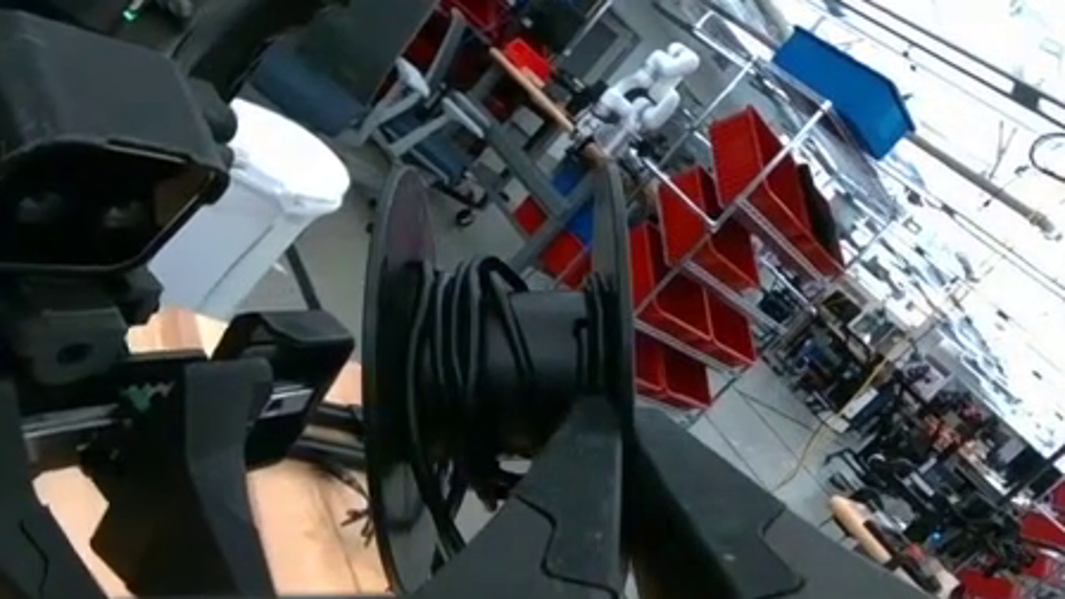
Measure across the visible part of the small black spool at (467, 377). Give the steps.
Real size ≈ 3.7 cm
Opposite edges: (365, 381), (631, 373)
Size in pixels = √((631 - 365)² + (381 - 373)²) = 266 px
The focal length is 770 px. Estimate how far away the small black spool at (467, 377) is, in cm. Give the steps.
Depth = focal length × real size / size in pixels = 770 × 3.7 / 266 = 10.7 cm
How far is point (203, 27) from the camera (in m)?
0.336
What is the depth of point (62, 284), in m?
0.179
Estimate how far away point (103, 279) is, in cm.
18.8
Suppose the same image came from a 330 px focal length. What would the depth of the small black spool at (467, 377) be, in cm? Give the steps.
Depth = focal length × real size / size in pixels = 330 × 3.7 / 266 = 4.6 cm
